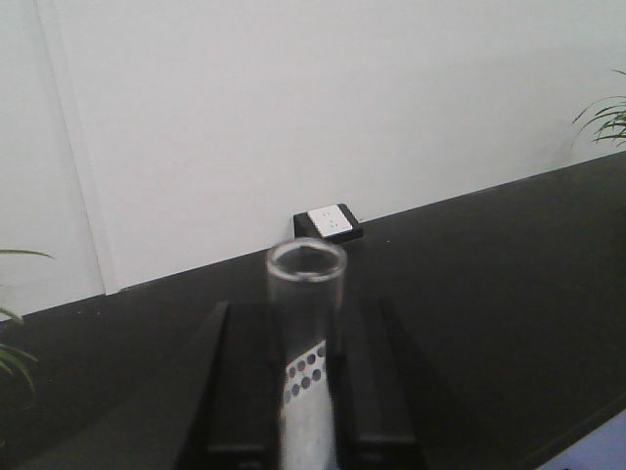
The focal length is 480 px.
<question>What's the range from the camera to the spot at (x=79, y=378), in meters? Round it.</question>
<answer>0.72</answer>
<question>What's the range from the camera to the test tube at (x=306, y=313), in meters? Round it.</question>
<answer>0.10</answer>
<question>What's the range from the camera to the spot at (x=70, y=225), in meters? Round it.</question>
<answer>0.92</answer>
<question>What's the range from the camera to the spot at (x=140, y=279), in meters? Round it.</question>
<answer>1.02</answer>
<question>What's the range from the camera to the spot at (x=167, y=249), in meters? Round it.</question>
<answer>1.03</answer>
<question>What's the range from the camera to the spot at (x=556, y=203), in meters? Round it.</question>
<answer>1.29</answer>
